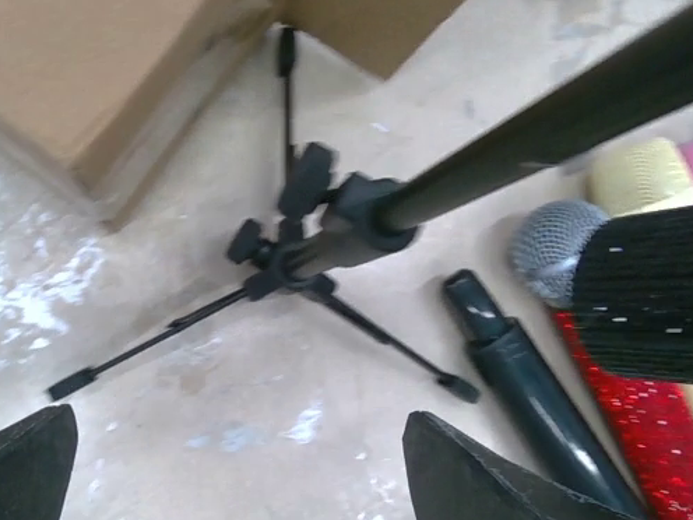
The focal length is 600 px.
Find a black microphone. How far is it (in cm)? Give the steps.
Pixel: (502, 350)
Endpoints: (514, 421), (562, 388)
Size in pixels = √((562 − 514)² + (421 − 388)²) = 58 px
Physical size ≈ 2.9 cm
Depth = focal length × physical size ÷ size in pixels = 600 × 2.9 ÷ 58 = 30.0 cm
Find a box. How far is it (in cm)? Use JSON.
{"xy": [77, 67], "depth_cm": 16.8}
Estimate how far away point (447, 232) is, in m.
0.33
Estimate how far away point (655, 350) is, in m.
0.12
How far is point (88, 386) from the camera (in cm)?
29.2
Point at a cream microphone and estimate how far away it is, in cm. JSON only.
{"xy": [642, 179], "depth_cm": 29.9}
